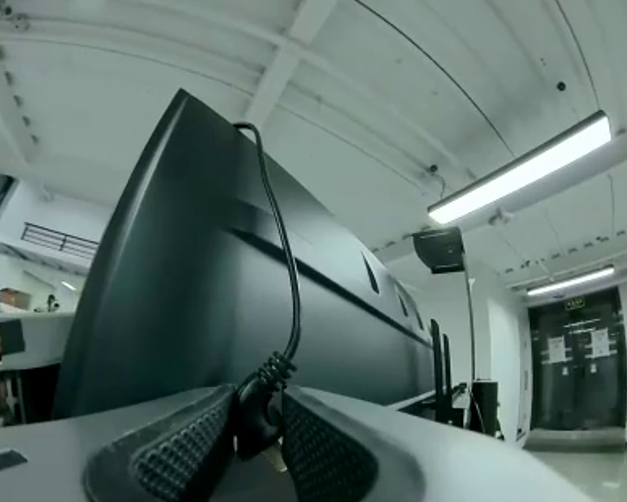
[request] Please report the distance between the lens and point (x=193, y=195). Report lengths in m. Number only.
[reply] 0.142
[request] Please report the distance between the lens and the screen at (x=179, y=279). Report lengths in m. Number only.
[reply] 0.116
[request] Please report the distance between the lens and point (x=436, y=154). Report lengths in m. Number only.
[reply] 1.664
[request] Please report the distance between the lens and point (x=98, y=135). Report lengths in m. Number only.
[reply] 1.420
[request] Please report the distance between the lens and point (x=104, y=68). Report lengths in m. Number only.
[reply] 0.971
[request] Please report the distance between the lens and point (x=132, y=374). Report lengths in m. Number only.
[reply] 0.082
